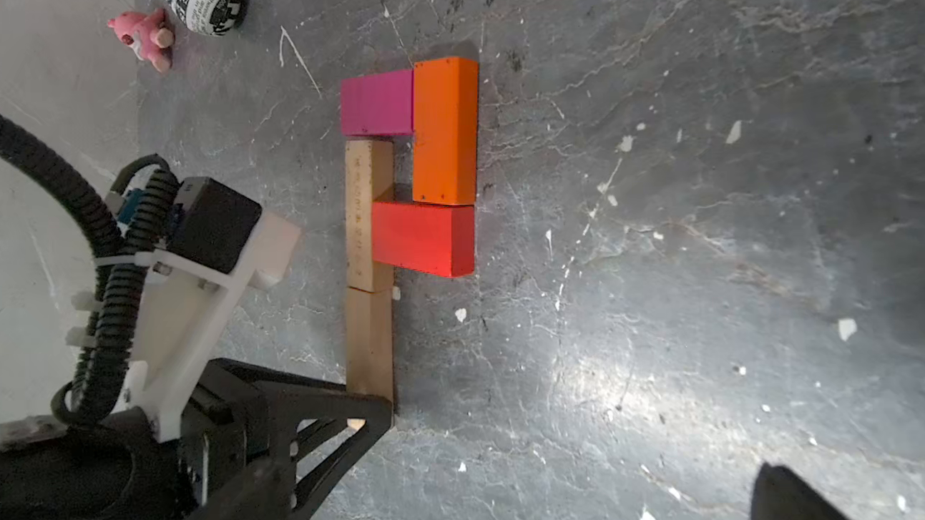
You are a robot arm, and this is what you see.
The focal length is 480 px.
How far would my fingertips travel in a straight line to get to the magenta brick @ (377,99)? In mm, please. Reply in plain English. Answer: The distance from the fingertips to the magenta brick @ (377,99) is 194 mm.
The orange brick @ (444,78): how far in front of the fingers, along the direction the hand points? In mm, please. Reply in plain English. Answer: The gripper's remaining advance to be level with the orange brick @ (444,78) is 151 mm.
how far till the fingertips are even with the red rectangular wooden brick @ (420,236)
In mm, please. Reply in plain English. Answer: The gripper's remaining advance to be level with the red rectangular wooden brick @ (420,236) is 134 mm.
In the wrist cam view, is the orange brick @ (444,78) up or down from where the gripper points, and by how much? In mm, please. Reply in plain English. Answer: Seen from the wrist camera, the orange brick @ (444,78) sits off the gripper axis vertically, at 43 mm up.
Side of the red rectangular wooden brick @ (420,236) with respect to the end effector: left or right? Reply in plain English. Answer: From the hand's current position, the red rectangular wooden brick @ (420,236) is to the left.
